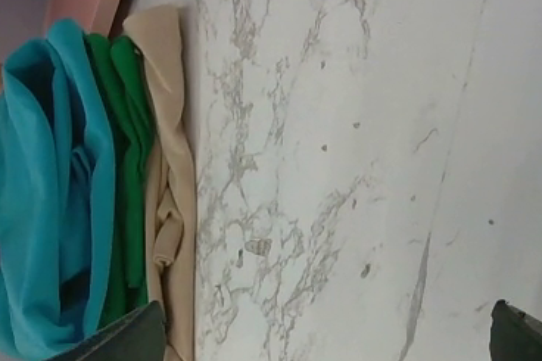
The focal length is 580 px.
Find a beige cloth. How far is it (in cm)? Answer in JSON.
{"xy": [152, 30], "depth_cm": 35.7}
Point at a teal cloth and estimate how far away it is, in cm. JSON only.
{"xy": [28, 174], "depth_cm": 36.2}
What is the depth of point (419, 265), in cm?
20.4
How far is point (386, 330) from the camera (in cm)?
21.7
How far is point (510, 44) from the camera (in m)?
0.175
